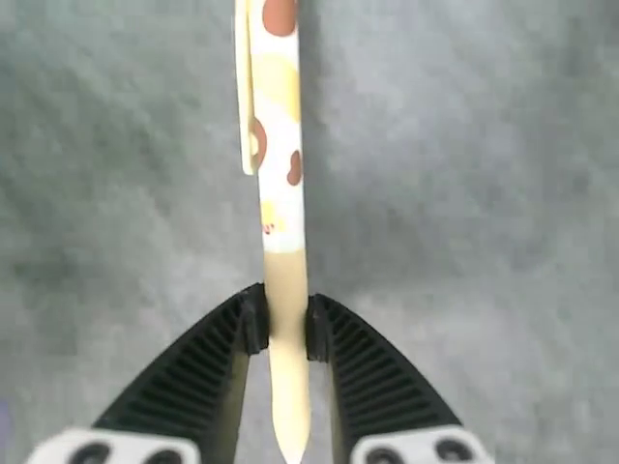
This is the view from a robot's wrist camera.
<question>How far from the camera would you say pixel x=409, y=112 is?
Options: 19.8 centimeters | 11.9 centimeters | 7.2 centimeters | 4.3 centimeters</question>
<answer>11.9 centimeters</answer>
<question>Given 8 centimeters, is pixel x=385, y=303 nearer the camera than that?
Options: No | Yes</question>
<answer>No</answer>
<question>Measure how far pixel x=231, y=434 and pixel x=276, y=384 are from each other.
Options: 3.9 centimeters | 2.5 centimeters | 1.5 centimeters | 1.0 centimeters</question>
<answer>3.9 centimeters</answer>
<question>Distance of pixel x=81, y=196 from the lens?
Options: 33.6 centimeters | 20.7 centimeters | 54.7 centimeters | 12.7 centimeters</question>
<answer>12.7 centimeters</answer>
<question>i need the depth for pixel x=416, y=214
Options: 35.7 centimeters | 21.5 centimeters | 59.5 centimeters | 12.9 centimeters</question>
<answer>12.9 centimeters</answer>
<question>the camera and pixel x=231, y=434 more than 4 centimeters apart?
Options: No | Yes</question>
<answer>Yes</answer>
